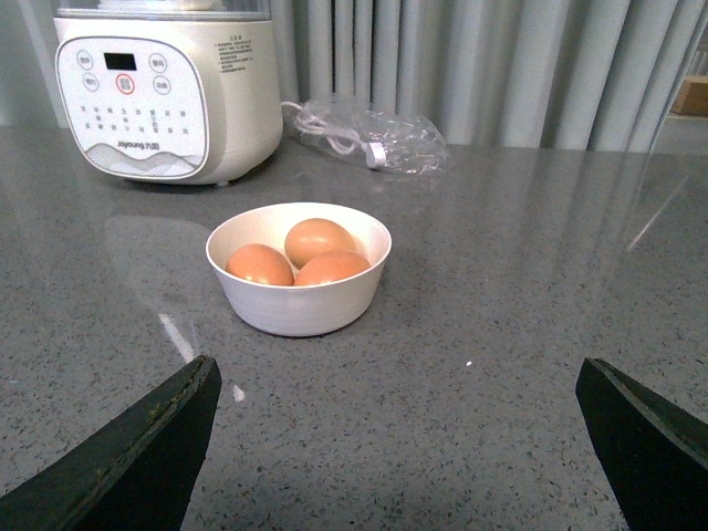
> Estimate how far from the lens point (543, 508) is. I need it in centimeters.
18.3 cm
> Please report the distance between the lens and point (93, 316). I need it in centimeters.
28.9 cm
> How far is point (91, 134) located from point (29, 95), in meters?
0.409 m
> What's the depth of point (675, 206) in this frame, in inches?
18.9 in
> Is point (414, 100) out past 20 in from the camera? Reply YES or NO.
YES
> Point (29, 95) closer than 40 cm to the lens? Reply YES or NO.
NO
